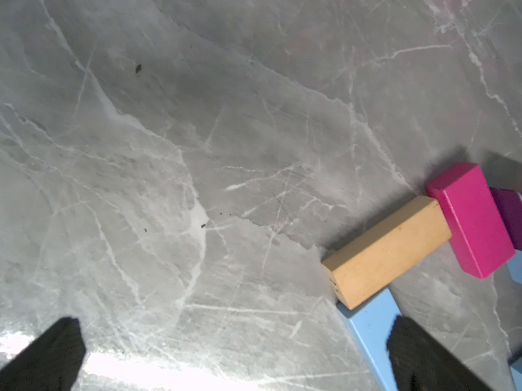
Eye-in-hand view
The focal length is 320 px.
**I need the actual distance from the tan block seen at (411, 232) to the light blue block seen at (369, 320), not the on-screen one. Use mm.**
52

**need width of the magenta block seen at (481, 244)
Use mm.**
31

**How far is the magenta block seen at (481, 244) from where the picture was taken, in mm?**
194

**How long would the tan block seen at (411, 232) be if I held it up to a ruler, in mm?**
77

